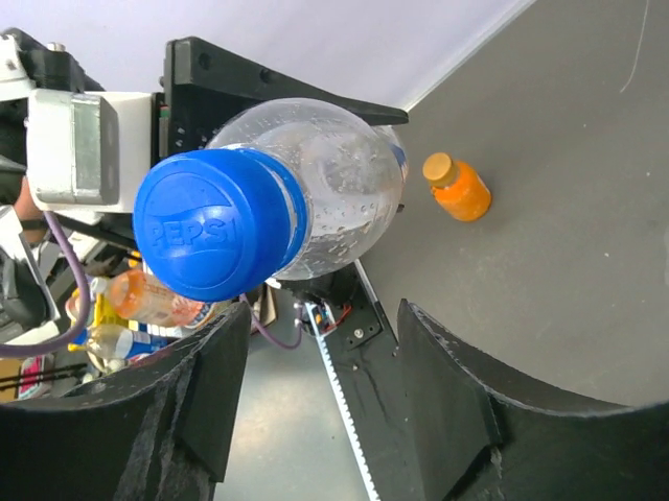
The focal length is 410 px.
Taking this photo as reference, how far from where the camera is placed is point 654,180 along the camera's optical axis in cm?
46.9

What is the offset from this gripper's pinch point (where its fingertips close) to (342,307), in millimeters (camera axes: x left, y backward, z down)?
(-17, -516, 66)

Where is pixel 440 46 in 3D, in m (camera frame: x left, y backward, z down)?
(-0.193, -0.738, -0.377)

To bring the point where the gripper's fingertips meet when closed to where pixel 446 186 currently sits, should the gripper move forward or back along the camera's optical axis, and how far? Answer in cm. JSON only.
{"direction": "forward", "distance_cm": 37.3}

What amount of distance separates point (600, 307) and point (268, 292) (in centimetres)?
51.6

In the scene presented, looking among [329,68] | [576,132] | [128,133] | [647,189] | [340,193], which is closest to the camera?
[340,193]

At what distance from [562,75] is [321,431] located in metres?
0.63

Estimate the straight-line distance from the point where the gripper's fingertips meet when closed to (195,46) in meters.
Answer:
0.14

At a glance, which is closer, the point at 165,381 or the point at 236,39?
the point at 165,381

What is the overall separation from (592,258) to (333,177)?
0.48 metres

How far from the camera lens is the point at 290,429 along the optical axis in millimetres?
660

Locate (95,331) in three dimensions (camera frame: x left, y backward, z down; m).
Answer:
(0.437, -0.744, 0.142)

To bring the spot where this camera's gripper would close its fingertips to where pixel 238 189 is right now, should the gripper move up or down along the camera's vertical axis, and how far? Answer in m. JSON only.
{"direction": "up", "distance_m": 0.032}

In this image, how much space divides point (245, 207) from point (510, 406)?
5.6 centimetres

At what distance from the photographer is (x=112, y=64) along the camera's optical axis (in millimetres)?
595

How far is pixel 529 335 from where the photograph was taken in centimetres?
49.7

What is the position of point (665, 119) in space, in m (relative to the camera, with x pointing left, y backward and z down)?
(-0.394, -0.482, -0.160)

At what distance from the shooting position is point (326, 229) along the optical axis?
0.12m

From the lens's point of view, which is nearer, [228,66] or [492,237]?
[228,66]

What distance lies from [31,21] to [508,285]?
71.0 centimetres

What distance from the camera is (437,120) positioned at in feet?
2.26

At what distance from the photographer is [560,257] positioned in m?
0.50

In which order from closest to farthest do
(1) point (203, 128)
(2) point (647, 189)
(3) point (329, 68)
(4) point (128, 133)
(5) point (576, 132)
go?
1. (4) point (128, 133)
2. (1) point (203, 128)
3. (2) point (647, 189)
4. (5) point (576, 132)
5. (3) point (329, 68)

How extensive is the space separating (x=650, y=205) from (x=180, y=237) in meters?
0.55

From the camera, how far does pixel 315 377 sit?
0.66 metres

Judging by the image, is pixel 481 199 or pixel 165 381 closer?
pixel 165 381

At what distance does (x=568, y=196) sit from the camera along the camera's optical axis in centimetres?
52.1
